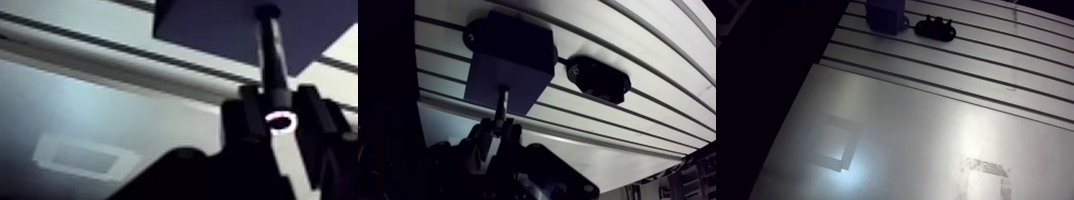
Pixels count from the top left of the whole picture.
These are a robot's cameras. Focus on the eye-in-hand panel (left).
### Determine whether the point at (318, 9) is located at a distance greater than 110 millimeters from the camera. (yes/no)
yes

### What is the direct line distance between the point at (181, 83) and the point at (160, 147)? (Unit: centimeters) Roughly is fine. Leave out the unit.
10

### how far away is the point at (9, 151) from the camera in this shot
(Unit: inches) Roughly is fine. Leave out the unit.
20

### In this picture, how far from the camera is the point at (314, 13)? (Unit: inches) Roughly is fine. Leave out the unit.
8

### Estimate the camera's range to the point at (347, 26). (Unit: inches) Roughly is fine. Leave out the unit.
8

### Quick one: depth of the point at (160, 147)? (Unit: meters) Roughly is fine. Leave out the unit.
0.46

